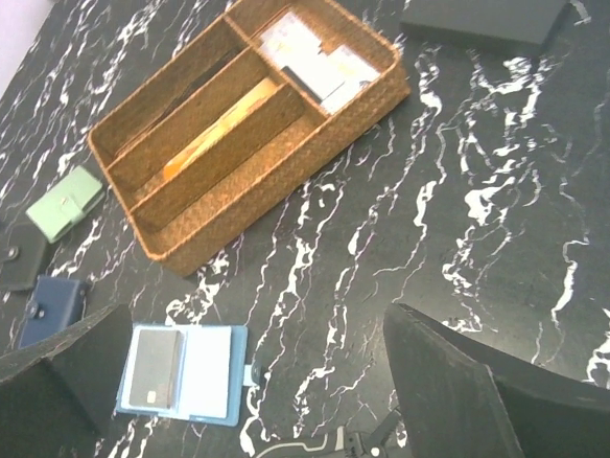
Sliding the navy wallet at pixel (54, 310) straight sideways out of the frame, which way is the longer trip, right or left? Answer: right
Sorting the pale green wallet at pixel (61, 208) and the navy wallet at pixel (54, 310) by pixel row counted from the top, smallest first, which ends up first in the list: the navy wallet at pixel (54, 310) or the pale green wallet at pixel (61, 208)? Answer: the pale green wallet
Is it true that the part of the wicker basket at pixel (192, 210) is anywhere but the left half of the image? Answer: no
